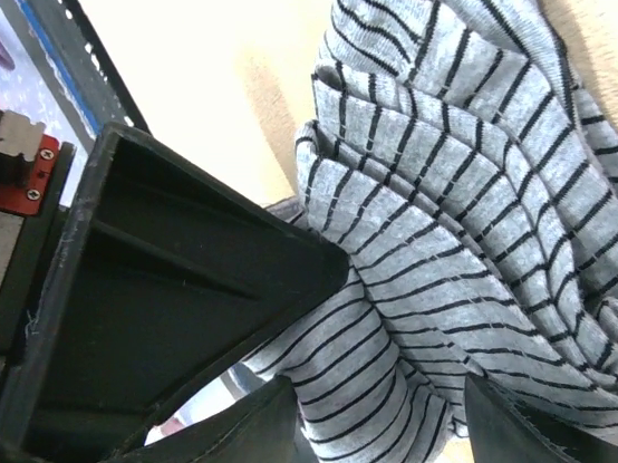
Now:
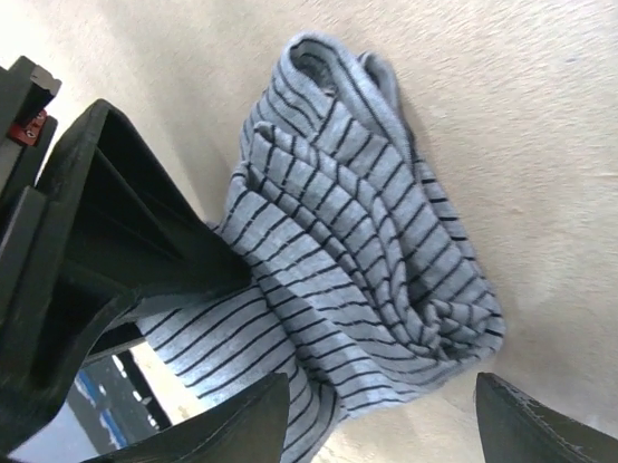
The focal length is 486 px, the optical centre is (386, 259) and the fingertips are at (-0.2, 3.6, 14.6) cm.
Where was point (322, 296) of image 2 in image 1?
[447, 286]
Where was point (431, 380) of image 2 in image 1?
[609, 426]
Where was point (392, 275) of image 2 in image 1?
[550, 260]
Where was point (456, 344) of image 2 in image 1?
out of view
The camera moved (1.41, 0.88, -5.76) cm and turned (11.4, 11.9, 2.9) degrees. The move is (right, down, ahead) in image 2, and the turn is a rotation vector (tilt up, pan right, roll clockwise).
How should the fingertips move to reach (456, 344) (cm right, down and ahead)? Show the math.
In image 1: out of view, so can't triangulate
Depth ≈ 14.9 cm
Right of the camera = (x - centre x) × depth / focal length = (456 - 386) × 14.9 / 486 = 2.1 cm
Down from the camera = (y - centre y) × depth / focal length = (344 - 259) × 14.9 / 486 = 2.6 cm
From the fingertips = (right, down, depth) - fingertips = (2.1, 2.6, 14.9) - (-0.2, 3.6, 14.6) = (2.3, -1.0, 0.3) cm
Between the fingers? maybe
